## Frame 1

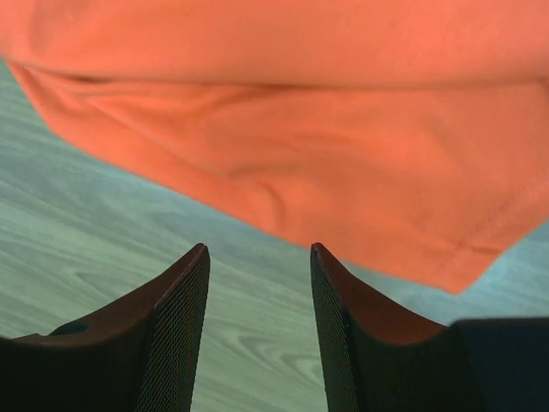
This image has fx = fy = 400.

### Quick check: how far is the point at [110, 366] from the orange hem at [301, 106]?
6.6 inches

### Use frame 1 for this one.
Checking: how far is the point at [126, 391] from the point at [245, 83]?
6.2 inches

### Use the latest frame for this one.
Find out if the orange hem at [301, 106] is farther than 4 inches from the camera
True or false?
true

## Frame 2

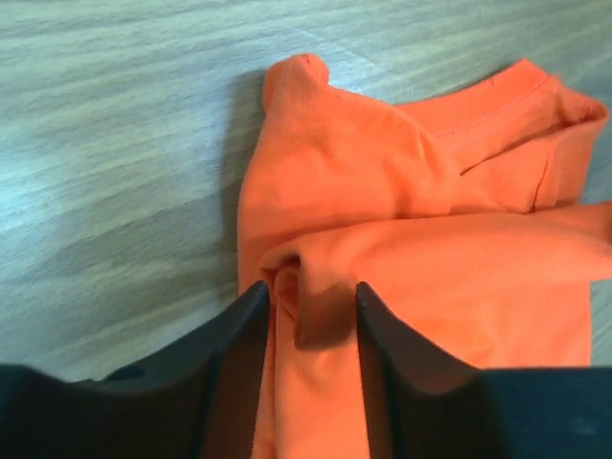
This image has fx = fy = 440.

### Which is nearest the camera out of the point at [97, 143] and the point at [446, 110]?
the point at [97, 143]

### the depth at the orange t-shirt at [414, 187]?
7.5 inches

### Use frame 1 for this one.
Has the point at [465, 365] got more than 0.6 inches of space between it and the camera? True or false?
true

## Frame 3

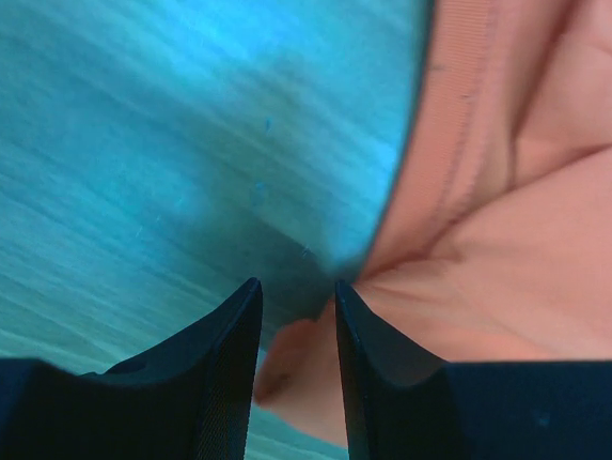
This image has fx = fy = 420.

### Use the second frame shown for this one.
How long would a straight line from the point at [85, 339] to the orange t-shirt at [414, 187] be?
5.7 inches

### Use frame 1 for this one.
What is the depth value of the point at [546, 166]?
7.3 inches

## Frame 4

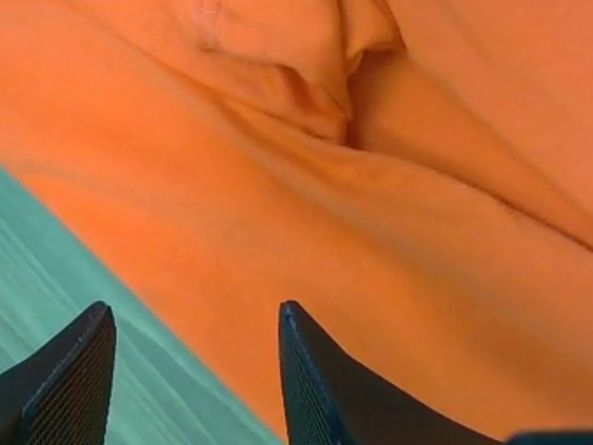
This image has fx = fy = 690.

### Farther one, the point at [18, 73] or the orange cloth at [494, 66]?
the point at [18, 73]

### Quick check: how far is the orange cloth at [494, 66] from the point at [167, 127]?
4.1 inches

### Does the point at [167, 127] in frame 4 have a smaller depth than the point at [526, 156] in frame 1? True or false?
false

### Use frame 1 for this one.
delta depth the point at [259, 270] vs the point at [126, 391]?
6.9 inches

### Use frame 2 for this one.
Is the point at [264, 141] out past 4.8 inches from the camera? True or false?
true

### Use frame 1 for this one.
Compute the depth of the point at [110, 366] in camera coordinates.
2.5 inches

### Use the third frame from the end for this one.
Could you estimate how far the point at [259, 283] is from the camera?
5.6 inches

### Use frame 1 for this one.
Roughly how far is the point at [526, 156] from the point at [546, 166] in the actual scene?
0.4 inches

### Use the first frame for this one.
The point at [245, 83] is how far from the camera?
7.7 inches

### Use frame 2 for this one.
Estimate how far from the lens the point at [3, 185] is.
5.8 inches

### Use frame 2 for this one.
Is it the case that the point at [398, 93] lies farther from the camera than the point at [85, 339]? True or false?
true

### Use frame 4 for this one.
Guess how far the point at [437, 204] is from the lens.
7.6 inches

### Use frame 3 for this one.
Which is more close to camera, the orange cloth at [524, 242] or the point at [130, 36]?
the point at [130, 36]

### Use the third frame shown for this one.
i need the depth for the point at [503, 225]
6.3 inches

